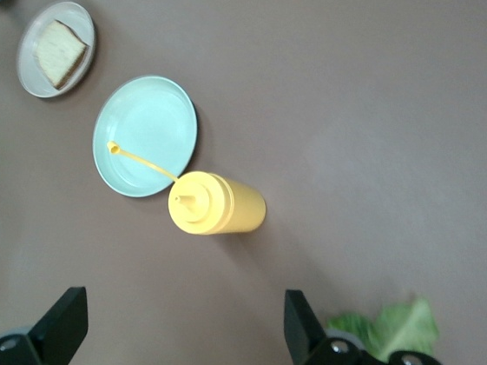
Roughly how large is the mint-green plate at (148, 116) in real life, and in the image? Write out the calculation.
Actual span ≈ 19.7 cm
Edges: (122, 193), (167, 79)
Span in the image = √((167 - 122)² + (193 - 79)²) = 123 px
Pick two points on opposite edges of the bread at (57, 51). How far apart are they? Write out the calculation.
Actual span ≈ 10.4 cm
Edges: (42, 72), (73, 31)
Span in the image = √((73 - 42)² + (72 - 31)²) = 51 px
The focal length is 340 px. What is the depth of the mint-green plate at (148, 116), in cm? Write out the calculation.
Depth = focal length · actual span / span in the image = 340 · 19.7 / 123 = 54.5 cm
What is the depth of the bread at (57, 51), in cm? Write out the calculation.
Depth = focal length · actual span / span in the image = 340 · 10.4 / 51 = 69.3 cm
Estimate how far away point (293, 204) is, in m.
0.45
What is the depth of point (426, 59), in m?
0.41
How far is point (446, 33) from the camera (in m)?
0.41
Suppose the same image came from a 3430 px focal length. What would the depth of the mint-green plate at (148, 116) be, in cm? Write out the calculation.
Depth = focal length · actual span / span in the image = 3430 · 19.7 / 123 = 549.4 cm
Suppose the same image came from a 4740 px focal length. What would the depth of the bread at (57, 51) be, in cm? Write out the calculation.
Depth = focal length · actual span / span in the image = 4740 · 10.4 / 51 = 966.6 cm
